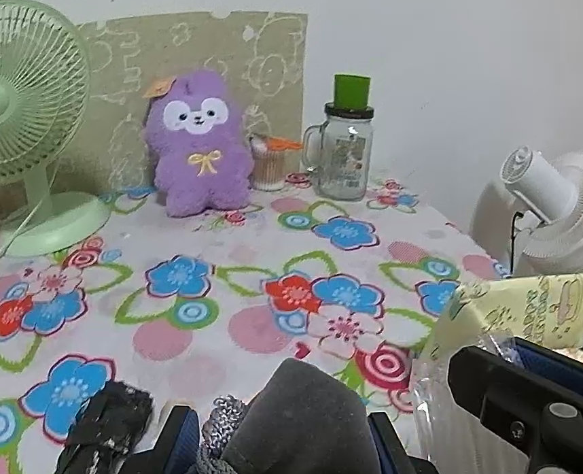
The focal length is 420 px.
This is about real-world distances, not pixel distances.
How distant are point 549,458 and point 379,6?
74.9 centimetres

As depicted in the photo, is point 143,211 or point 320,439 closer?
point 320,439

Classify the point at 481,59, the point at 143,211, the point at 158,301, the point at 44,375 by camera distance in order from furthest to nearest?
the point at 481,59 → the point at 143,211 → the point at 158,301 → the point at 44,375

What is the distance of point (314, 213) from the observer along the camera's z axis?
0.588 metres

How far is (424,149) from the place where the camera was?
0.808 m

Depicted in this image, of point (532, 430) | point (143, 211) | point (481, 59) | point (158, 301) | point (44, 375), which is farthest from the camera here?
point (481, 59)

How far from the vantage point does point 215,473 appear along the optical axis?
82mm

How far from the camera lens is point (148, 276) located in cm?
43.2

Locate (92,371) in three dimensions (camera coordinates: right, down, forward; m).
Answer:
(-0.165, 0.106, 0.304)

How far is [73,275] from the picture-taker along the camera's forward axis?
0.431m

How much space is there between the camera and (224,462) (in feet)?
0.281

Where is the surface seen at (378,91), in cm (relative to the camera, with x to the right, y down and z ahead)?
(15.7, -27.0, 72.6)

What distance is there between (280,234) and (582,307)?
0.355m

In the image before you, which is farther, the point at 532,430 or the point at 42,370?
the point at 42,370

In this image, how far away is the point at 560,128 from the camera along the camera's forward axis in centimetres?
88.5

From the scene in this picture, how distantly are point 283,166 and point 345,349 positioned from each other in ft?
1.225

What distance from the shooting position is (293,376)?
0.098m

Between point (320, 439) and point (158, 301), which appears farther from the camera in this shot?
point (158, 301)

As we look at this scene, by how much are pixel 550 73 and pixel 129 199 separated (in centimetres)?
94.4

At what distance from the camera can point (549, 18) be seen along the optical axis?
734 millimetres

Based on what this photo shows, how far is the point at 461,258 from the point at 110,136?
21.63 inches

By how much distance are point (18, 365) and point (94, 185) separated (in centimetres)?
40.4

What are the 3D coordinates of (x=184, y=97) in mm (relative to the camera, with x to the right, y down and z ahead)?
(-151, -207, 573)
